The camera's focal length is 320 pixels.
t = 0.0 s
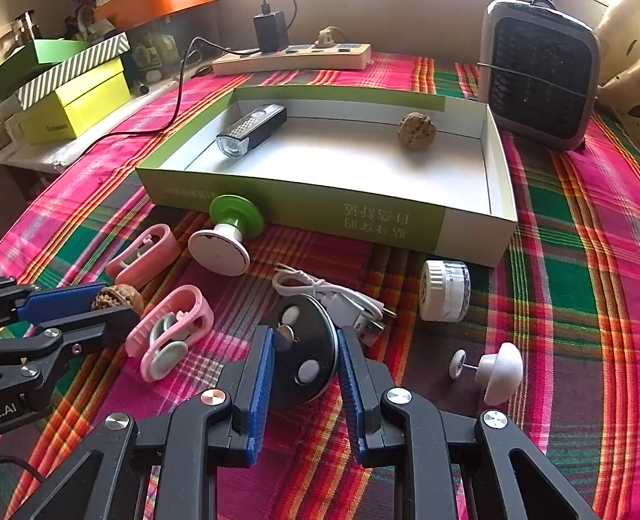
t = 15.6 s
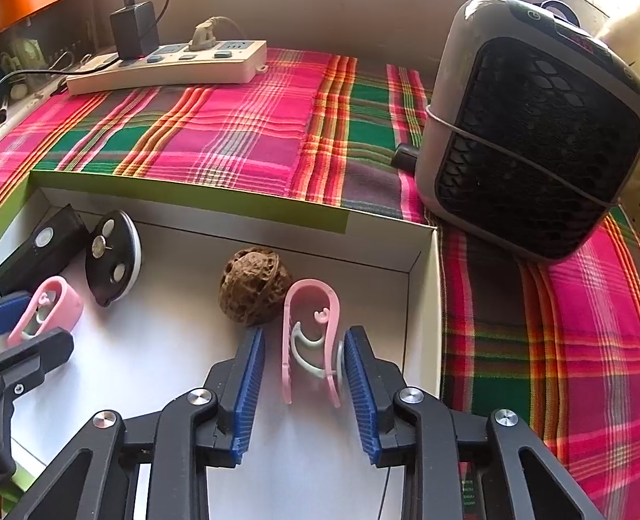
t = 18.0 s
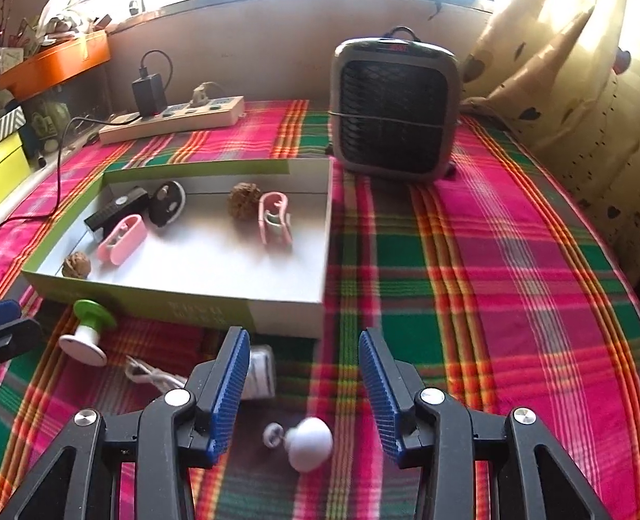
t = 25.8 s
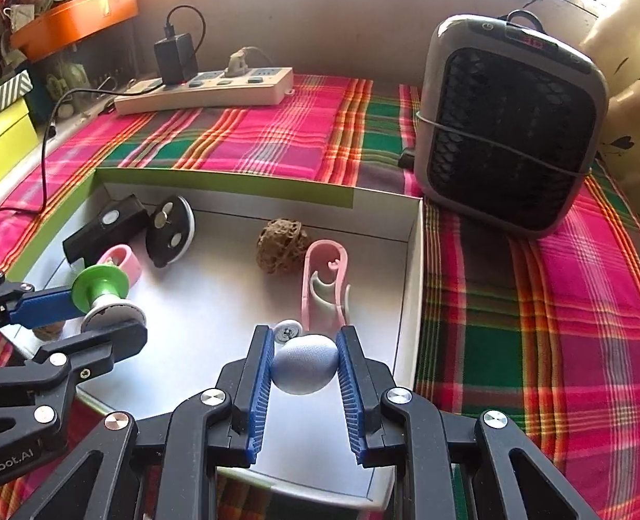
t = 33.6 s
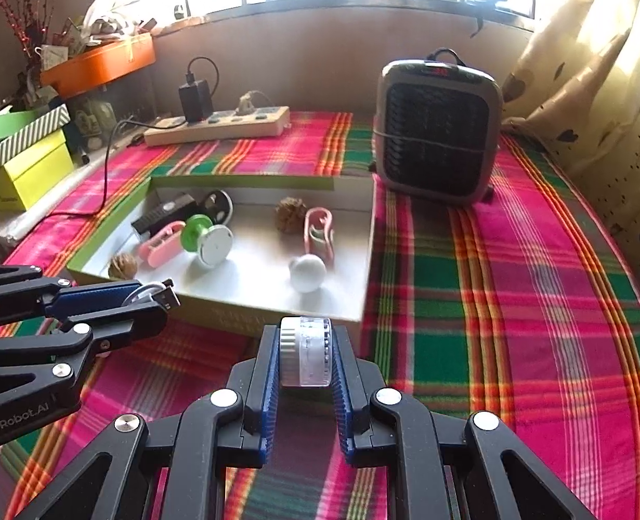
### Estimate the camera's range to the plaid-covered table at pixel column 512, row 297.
0.212 meters.

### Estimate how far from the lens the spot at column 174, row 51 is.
0.545 meters.

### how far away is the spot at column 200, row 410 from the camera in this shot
0.071 meters.

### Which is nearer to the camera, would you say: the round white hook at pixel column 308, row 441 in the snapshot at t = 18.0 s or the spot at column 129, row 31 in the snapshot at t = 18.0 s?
The round white hook at pixel column 308, row 441 in the snapshot at t = 18.0 s.

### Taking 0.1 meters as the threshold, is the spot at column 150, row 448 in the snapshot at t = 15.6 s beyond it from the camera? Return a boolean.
False

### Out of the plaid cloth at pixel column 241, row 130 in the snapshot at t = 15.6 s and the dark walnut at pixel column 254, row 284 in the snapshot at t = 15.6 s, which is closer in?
The dark walnut.

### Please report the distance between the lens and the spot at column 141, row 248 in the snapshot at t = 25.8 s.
0.189 meters.

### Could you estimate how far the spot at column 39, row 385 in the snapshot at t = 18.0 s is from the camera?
0.143 meters.

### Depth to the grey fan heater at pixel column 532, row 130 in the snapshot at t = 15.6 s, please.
0.111 meters.

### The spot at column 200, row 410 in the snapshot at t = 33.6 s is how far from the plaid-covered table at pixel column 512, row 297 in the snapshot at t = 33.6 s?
0.226 meters.

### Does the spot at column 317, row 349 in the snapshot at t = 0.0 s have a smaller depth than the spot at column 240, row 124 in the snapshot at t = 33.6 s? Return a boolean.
True

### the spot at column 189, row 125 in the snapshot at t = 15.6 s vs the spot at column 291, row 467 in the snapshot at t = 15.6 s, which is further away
The spot at column 189, row 125 in the snapshot at t = 15.6 s.

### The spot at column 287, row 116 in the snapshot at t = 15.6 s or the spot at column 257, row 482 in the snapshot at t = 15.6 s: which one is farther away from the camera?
The spot at column 287, row 116 in the snapshot at t = 15.6 s.

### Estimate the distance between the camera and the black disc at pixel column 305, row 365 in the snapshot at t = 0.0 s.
0.112 meters.

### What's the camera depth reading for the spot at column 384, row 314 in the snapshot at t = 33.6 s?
0.210 meters.

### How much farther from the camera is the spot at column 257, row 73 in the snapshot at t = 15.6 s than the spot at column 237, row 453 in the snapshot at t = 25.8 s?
0.218 meters.

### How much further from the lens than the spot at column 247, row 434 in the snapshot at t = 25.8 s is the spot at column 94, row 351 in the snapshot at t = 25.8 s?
0.032 meters.

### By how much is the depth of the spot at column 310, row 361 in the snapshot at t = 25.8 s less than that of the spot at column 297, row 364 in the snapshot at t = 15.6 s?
0.021 meters.

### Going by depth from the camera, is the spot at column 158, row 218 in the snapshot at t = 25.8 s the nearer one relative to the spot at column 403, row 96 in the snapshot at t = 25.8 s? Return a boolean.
True

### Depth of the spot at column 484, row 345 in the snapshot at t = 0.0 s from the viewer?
0.131 meters.

